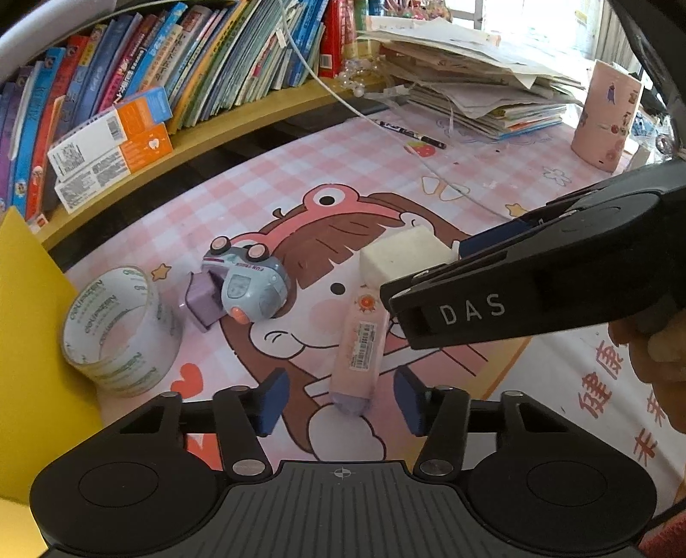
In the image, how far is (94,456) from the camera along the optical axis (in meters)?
0.050

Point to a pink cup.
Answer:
(606, 115)

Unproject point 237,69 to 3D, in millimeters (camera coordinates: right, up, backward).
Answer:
(-140, 299, -327)

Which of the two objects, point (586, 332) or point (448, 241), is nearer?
point (586, 332)

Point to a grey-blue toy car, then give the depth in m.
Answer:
(246, 283), 0.179 m

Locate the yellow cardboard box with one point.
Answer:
[30,343]

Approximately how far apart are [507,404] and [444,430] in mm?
24

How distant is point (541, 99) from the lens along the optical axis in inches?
13.07

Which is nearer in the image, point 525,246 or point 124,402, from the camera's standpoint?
point 525,246

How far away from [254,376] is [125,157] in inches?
11.11

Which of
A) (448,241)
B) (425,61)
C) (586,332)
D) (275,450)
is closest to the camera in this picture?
(275,450)

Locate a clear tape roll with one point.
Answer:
[115, 330]

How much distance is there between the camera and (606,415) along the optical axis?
0.481 feet

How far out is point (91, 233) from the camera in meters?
0.306

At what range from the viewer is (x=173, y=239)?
264 mm

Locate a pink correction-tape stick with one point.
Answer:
(359, 351)

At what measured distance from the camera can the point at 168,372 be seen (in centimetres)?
18.4

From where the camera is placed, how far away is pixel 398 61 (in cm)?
38.2

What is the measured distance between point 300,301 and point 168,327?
91mm

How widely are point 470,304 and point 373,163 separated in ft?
0.916

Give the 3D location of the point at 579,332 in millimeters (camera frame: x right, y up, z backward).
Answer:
(171, -26, -186)

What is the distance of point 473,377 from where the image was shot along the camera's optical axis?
175 mm
